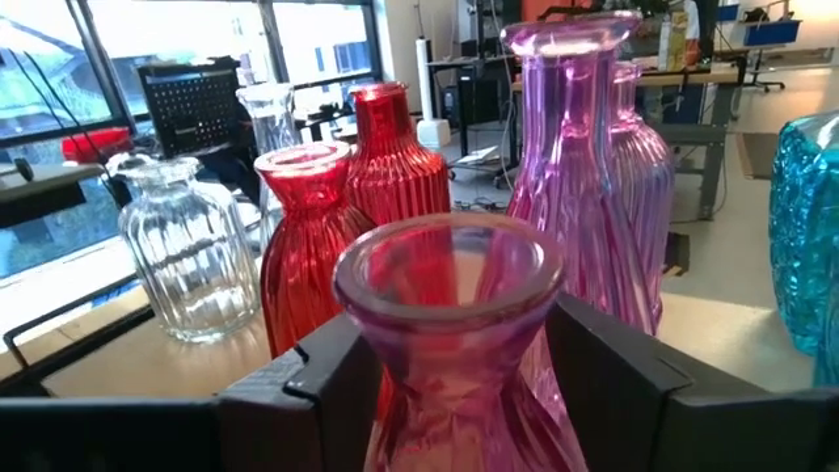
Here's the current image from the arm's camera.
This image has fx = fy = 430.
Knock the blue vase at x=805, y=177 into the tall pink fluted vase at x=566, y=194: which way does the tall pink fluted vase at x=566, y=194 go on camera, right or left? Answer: left
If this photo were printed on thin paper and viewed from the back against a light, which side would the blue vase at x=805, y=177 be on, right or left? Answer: left
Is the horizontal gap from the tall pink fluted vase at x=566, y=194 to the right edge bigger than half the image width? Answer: no
